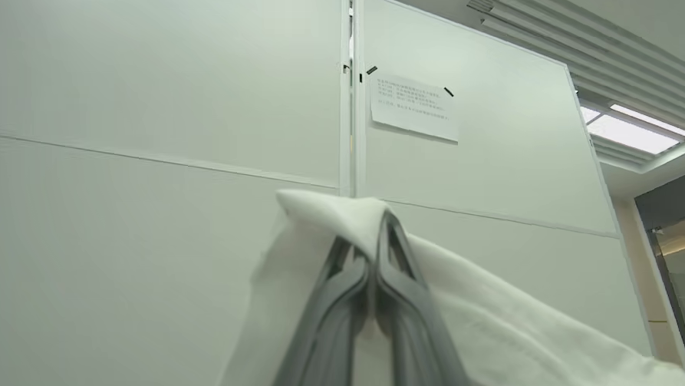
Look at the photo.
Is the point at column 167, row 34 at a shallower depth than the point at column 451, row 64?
Yep.
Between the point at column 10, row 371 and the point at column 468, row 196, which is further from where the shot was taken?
The point at column 468, row 196.
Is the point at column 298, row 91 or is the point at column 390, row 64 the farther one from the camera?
The point at column 390, row 64 is deeper.
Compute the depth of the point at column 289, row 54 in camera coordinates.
That's 1123 millimeters.
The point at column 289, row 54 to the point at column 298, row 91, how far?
Estimated: 138 millimeters.
